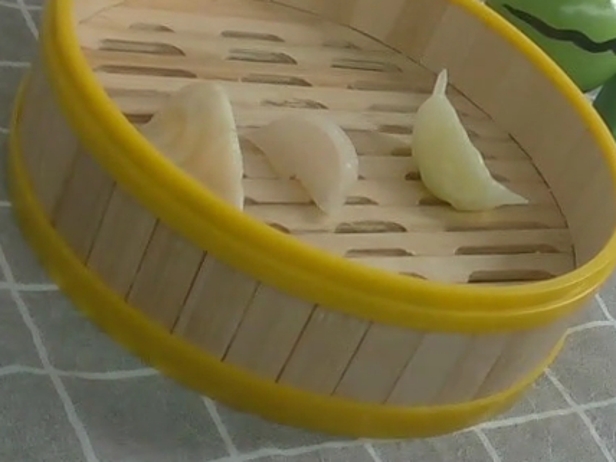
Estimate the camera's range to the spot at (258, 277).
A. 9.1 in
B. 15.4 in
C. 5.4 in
B
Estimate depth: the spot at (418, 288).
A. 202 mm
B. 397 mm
B
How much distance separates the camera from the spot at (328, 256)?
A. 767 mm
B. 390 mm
B
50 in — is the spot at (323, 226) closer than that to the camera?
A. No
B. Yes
B
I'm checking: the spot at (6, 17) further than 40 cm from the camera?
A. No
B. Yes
B
